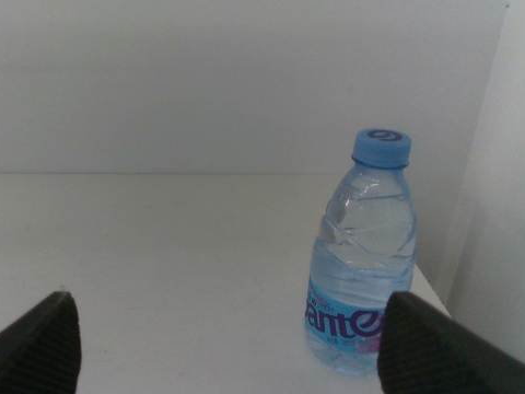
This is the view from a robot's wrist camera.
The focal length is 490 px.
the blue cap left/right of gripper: right
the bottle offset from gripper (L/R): right: 3 in
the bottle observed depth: 12 in
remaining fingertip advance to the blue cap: 7 in
